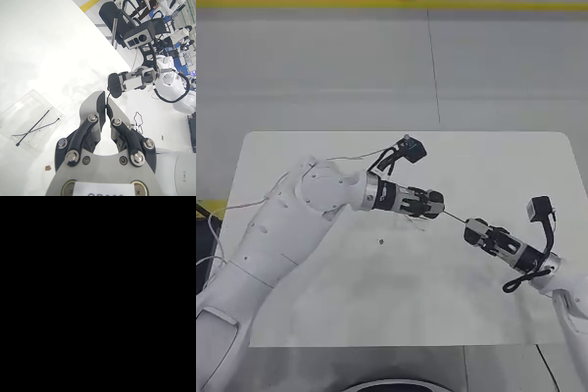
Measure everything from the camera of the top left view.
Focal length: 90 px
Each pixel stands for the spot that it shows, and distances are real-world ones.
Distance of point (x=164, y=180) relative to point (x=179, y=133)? About 4.98 m.
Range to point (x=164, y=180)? About 0.31 m.
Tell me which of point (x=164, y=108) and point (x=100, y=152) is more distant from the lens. Point (x=164, y=108).
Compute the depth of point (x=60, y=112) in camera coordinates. About 0.25 m.
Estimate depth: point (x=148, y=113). About 2.29 m.
